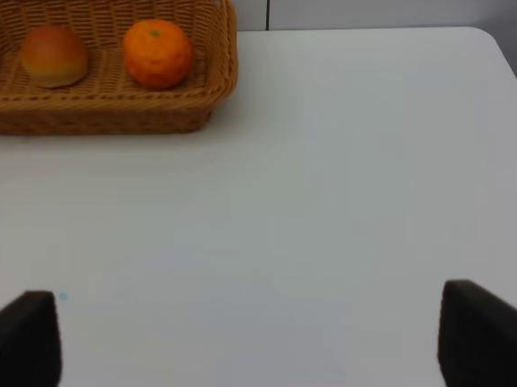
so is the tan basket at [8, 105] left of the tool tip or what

yes

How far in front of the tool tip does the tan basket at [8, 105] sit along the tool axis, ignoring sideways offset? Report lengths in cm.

36.8 cm

